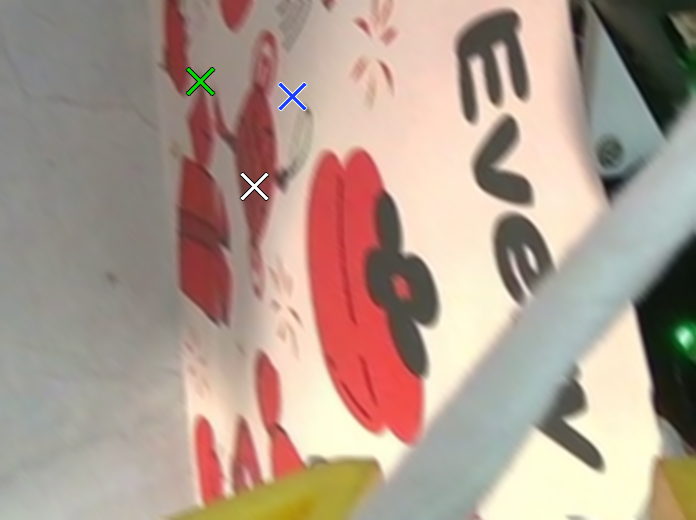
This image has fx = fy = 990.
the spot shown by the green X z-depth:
29.1 centimeters.
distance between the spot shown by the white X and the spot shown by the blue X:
3.9 centimeters.
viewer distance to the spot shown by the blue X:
20.8 centimeters.
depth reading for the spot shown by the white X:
24.2 centimeters.
